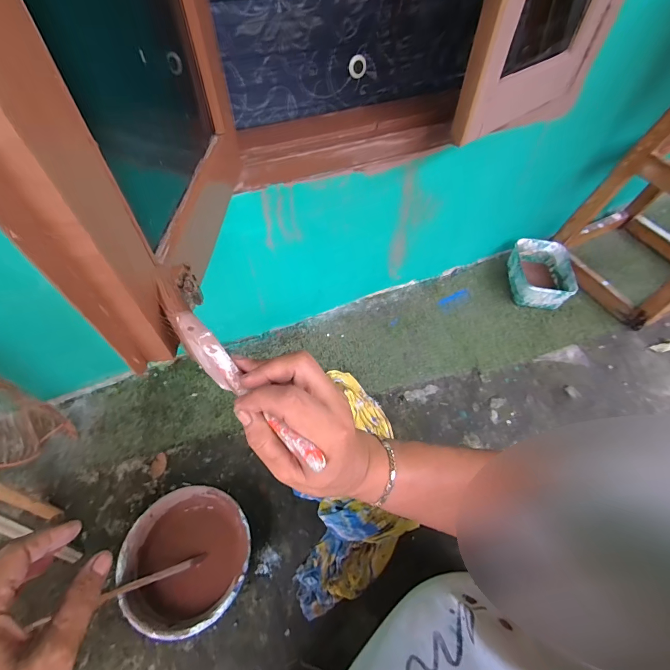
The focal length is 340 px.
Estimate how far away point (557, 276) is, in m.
0.95
